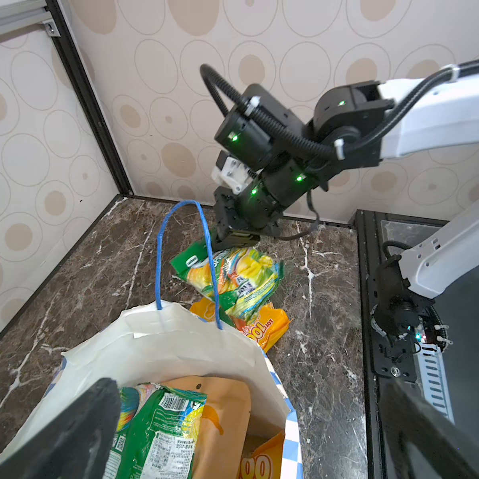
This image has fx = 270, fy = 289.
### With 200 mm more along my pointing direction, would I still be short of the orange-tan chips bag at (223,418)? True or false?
false

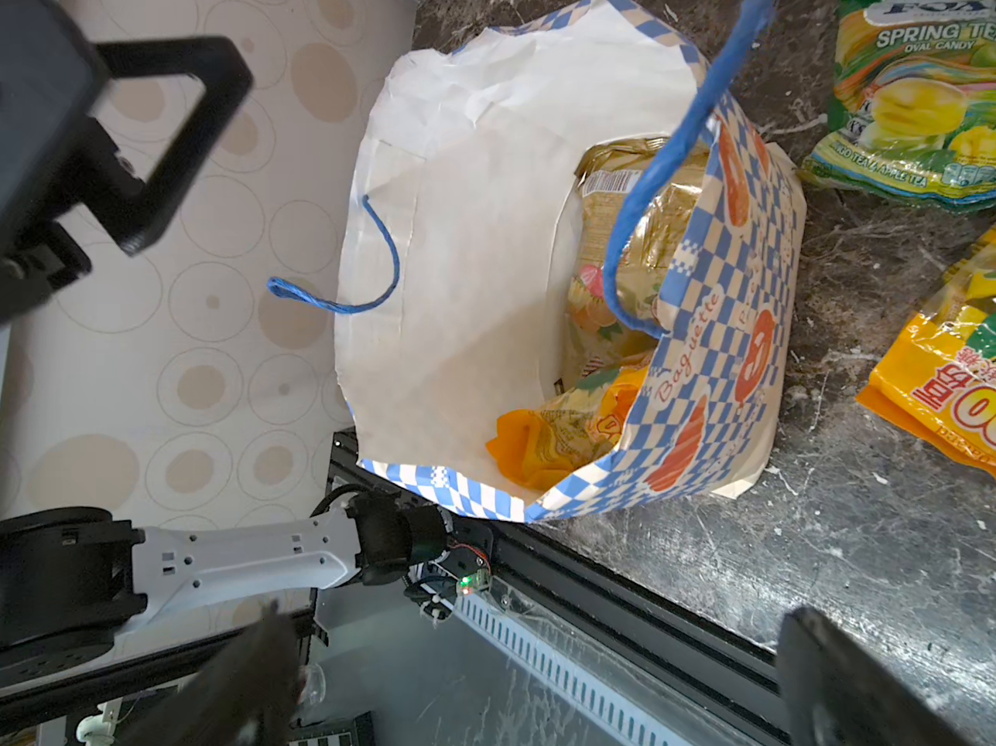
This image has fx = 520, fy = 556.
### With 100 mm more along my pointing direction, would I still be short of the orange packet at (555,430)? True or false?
true

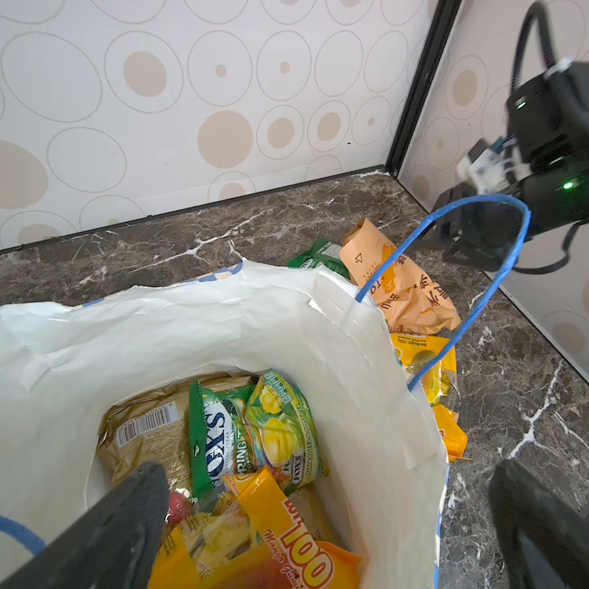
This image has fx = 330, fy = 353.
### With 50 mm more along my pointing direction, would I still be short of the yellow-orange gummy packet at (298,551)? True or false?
true

